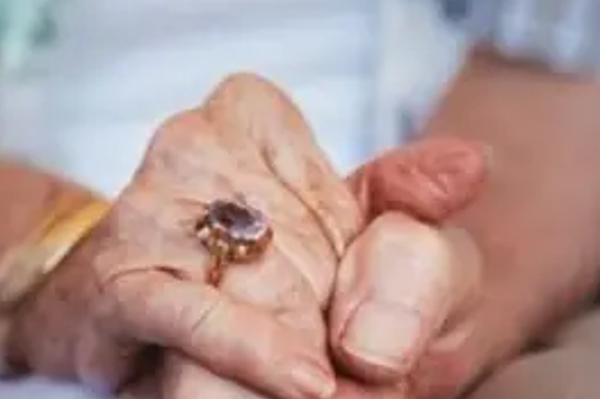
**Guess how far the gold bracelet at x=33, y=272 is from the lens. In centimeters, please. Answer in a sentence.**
Seen from the camera, the gold bracelet at x=33, y=272 lies at a depth of 108.7 centimeters.

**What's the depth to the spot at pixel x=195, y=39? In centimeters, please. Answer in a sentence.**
Along the camera's viewing axis, the spot at pixel x=195, y=39 is 121.7 centimeters out.

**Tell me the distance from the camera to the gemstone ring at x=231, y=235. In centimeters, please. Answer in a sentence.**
The estimated depth of the gemstone ring at x=231, y=235 from the camera is 100.1 centimeters.

